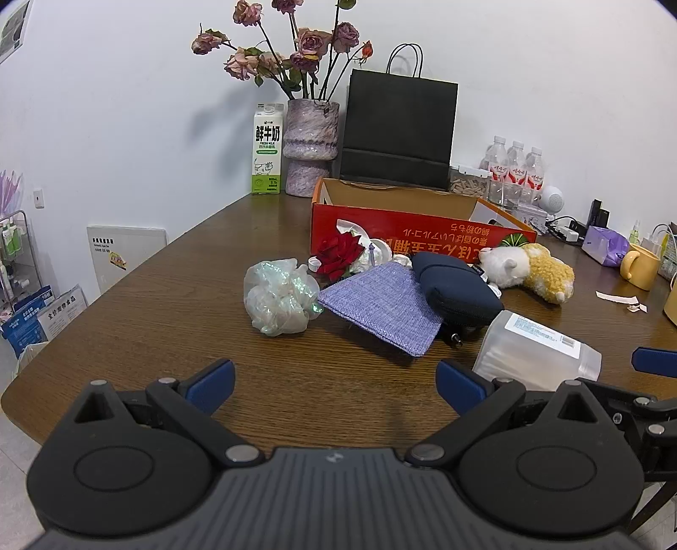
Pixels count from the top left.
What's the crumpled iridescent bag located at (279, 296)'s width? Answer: about 6.1cm
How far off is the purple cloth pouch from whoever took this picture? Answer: about 27.2cm
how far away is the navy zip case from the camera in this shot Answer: about 25.1cm
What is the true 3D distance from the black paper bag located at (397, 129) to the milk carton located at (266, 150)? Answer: about 32.6cm
